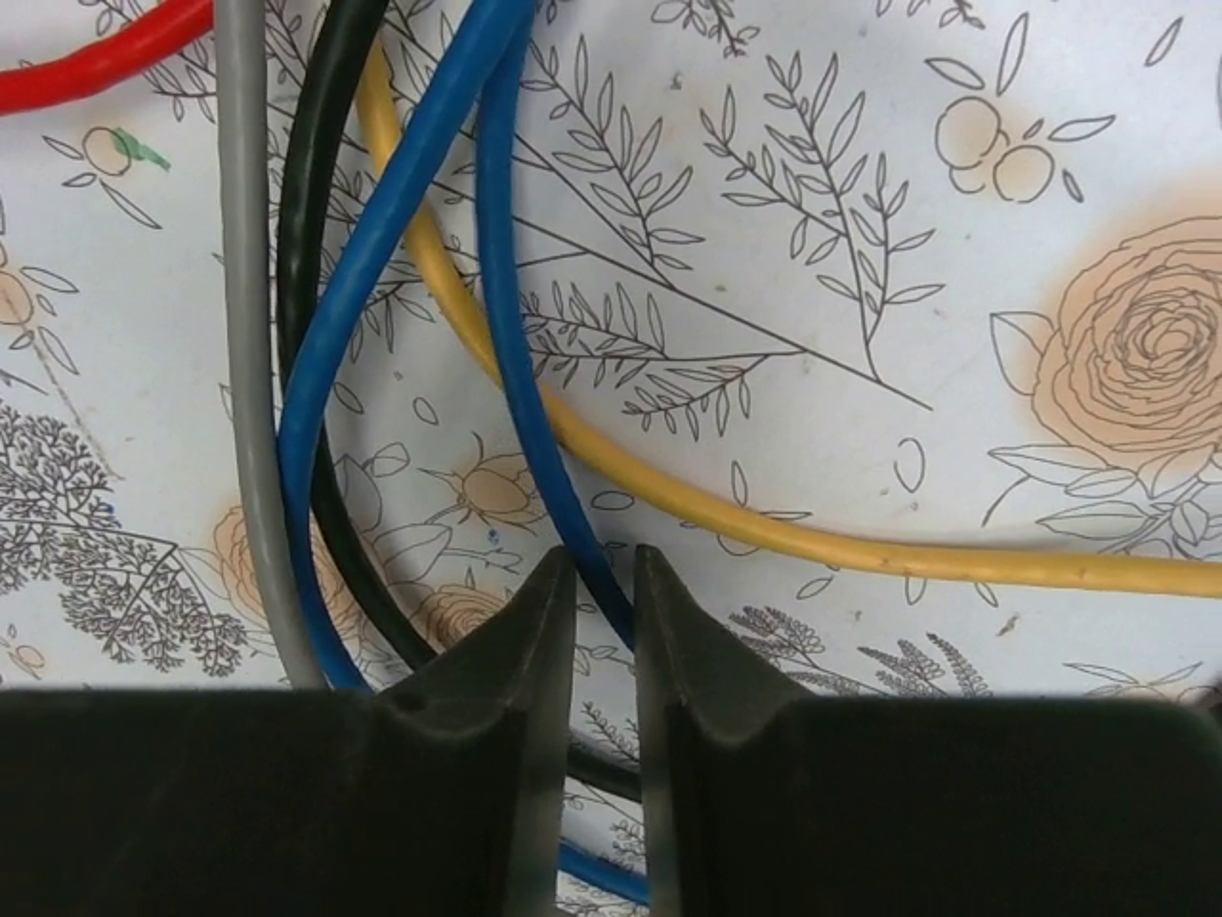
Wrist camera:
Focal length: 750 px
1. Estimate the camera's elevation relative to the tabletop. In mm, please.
124
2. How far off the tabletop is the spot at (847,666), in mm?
0
